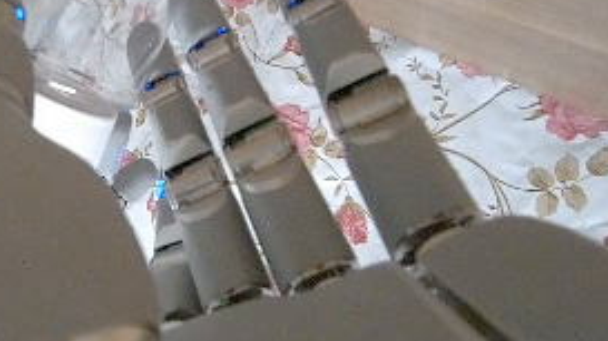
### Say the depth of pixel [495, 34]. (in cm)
Close to 42.0 centimetres.

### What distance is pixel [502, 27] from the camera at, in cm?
Estimated at 39.9 centimetres.

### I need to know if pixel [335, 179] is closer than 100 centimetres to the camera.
yes

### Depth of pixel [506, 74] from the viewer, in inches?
Depth: 20.3 inches.

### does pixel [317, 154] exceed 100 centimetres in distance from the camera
no

